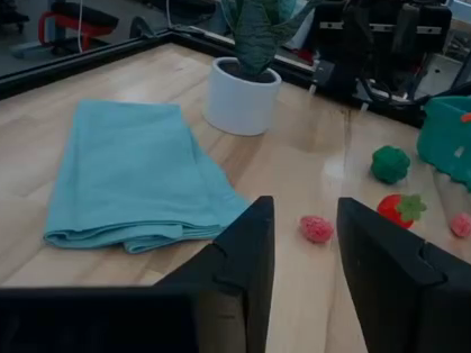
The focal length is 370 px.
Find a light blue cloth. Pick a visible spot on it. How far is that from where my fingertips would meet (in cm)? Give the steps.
Where the fingertips would meet: pixel (307, 218), depth ≈ 11.0 cm
Light blue cloth: pixel (144, 196), depth ≈ 30.9 cm
Forward = object depth - fingertip depth = 30.9 - 11.0 = 19.9 cm
Right of the fingertips ≈ -12.0 cm
Down from the fingertips ≈ 1.7 cm
Total distance = sqrt(forward^2 + right^2 + down^2) = sqrt(19.9^2 + (-12.0)^2 + 1.7^2) = 23.3 cm
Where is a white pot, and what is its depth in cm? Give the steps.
Pixel: (239, 107)
Edges: (208, 89), (275, 105)
Span in pixels = sqrt((275 - 208)^2 + (105 - 89)^2) = 69 px
Actual span ≈ 8.9 cm
Depth = focal length * actual span / span in pixels = 370 * 8.9 / 69 = 47.7 cm
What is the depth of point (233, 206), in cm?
34.1
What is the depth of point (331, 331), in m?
0.26
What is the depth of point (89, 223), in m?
0.27
